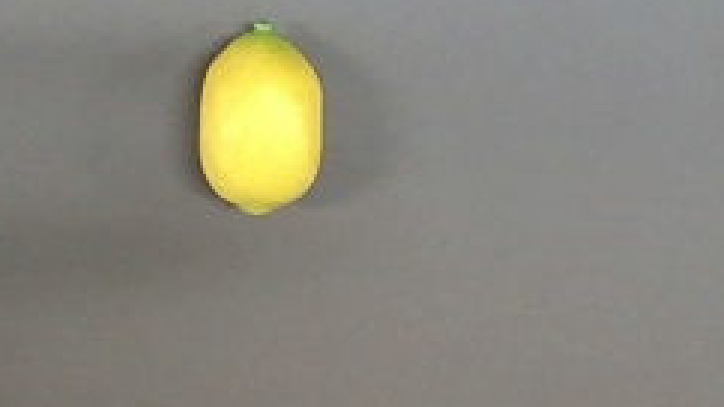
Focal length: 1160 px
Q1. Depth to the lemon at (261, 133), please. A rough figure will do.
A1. 21 inches

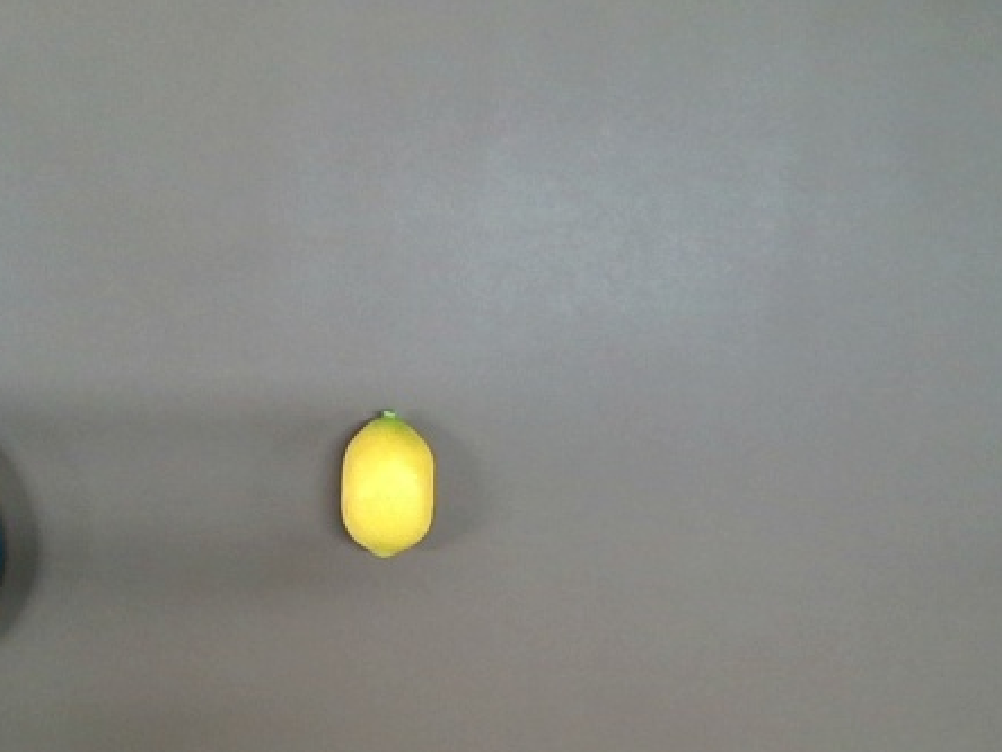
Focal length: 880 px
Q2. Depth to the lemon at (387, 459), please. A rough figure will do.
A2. 21 inches

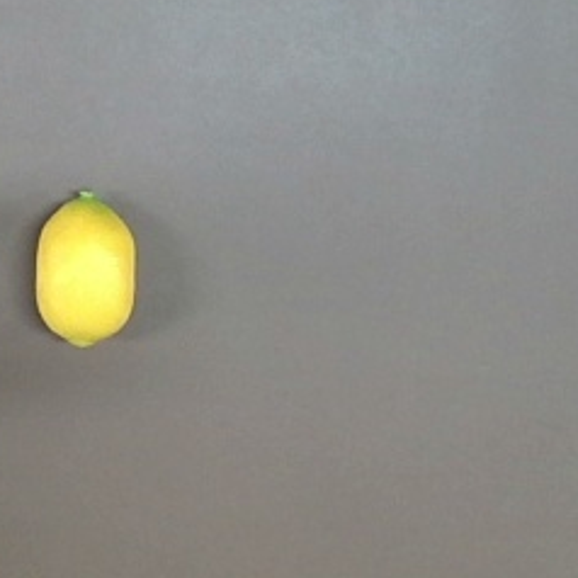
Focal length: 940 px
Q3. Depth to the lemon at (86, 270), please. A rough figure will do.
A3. 21 inches

